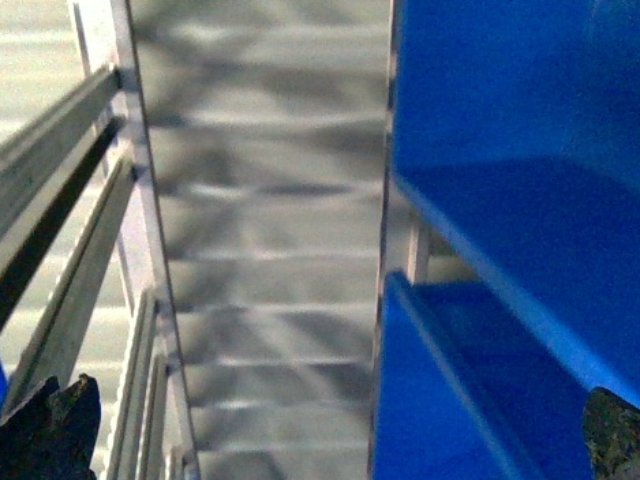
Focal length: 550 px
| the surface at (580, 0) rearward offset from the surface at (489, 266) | 5.3 in. |
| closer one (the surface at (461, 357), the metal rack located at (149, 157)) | The surface at (461, 357). |
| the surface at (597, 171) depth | 20.1 in. |
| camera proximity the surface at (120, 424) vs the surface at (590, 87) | The surface at (590, 87). |
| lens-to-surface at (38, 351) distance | 20.1 in. |
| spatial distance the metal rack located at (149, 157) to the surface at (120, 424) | 22.0 in. |
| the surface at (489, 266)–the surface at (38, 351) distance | 16.6 in. |
